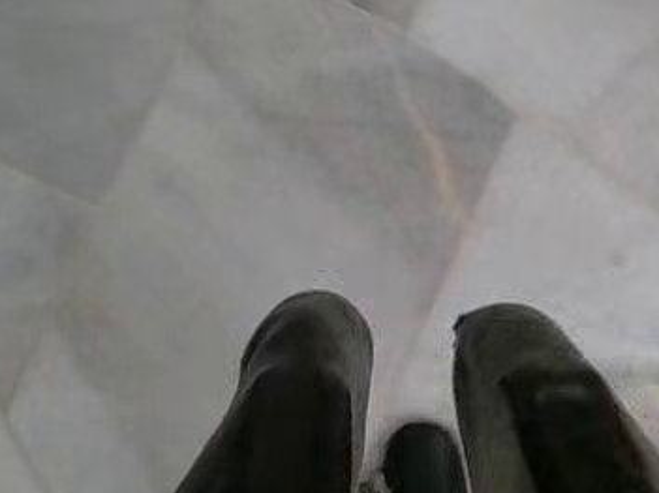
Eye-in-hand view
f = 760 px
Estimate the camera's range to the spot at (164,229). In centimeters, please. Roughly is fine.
Approximately 70 cm.
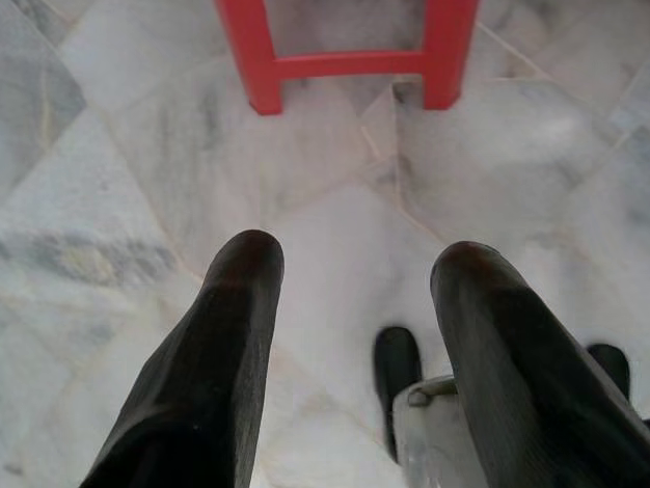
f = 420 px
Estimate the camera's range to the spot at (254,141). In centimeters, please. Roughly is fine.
Approximately 68 cm.
